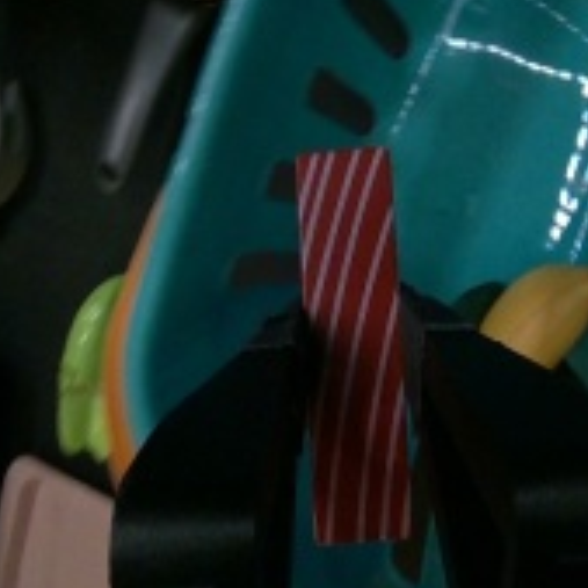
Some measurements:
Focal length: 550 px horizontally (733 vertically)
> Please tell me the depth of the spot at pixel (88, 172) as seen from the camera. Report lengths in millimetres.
328 millimetres
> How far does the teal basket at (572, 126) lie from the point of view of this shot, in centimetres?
24.3 centimetres
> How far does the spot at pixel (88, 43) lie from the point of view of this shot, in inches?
12.5 inches
